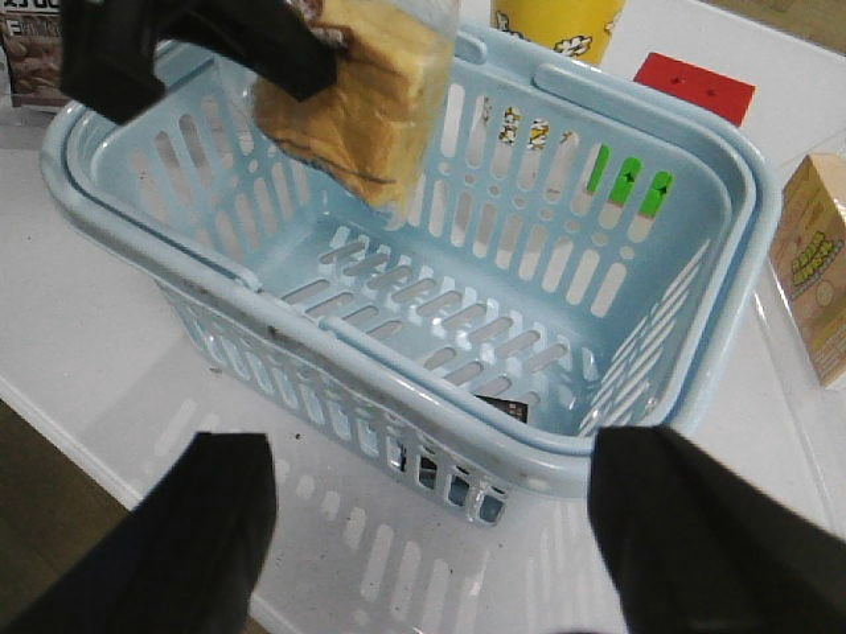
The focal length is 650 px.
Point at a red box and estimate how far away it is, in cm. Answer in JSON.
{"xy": [694, 86], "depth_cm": 51.8}
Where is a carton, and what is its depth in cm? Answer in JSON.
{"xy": [813, 264], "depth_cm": 47.0}
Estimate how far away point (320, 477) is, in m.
0.41
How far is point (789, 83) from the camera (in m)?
0.68
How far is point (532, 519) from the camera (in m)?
0.40
